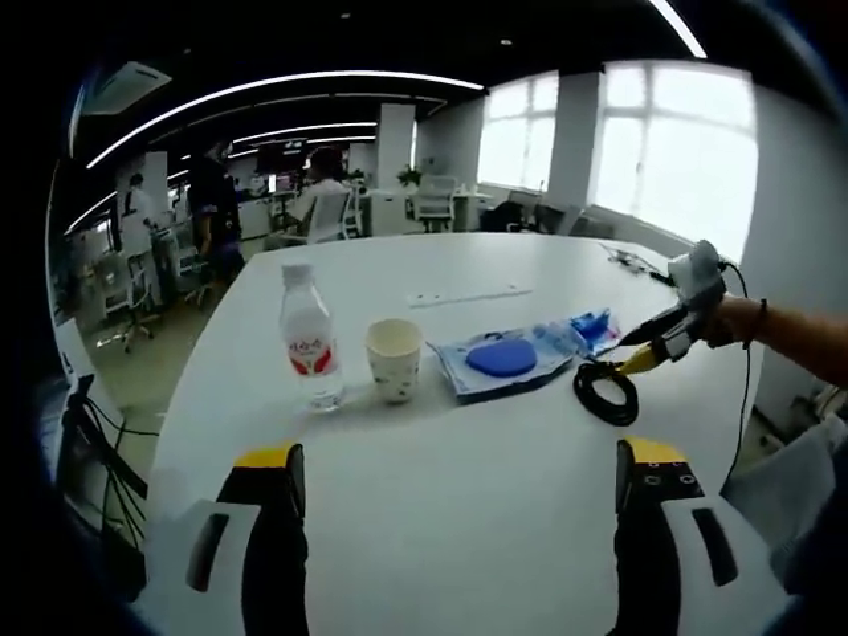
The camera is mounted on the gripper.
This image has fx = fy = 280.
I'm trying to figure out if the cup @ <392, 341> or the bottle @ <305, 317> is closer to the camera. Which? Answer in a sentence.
The cup @ <392, 341> and the bottle @ <305, 317> differ in depth, and the closer of them is the bottle.
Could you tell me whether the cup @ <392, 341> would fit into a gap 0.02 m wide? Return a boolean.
false
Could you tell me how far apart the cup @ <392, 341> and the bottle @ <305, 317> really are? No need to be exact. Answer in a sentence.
A straight line from the cup @ <392, 341> to the bottle @ <305, 317> would be 0.12 m long.
